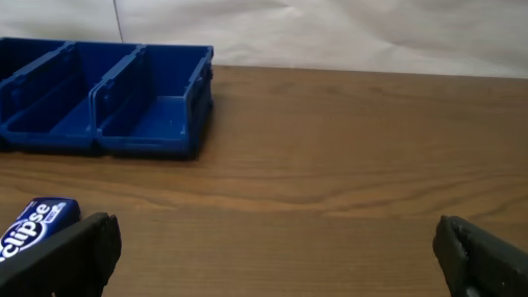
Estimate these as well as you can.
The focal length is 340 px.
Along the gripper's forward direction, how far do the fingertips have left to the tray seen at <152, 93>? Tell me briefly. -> Roughly 36 cm ahead of the tips.
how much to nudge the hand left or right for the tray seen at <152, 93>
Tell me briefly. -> My estimate is 19 cm to the left.
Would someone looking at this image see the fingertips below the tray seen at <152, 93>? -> Yes.
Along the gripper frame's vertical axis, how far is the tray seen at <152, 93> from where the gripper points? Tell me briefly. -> You'd move 13 cm down.
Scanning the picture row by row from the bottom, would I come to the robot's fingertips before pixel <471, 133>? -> Yes.
